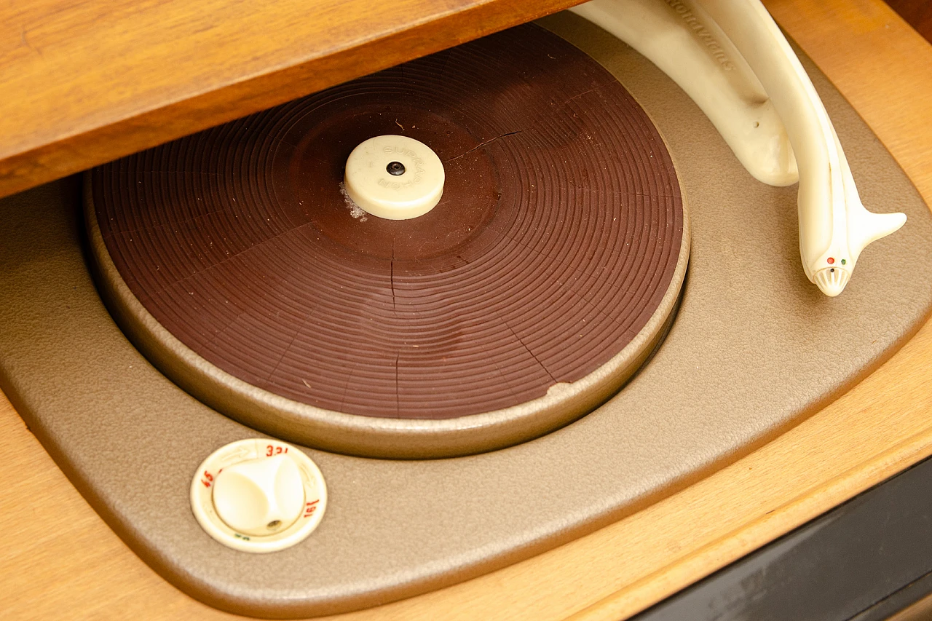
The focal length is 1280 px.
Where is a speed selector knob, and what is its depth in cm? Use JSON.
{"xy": [258, 495], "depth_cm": 42.4}
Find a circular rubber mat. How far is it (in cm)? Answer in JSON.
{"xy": [413, 286], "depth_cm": 48.3}
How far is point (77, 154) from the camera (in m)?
0.390
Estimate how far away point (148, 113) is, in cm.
39.3
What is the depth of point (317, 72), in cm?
41.6
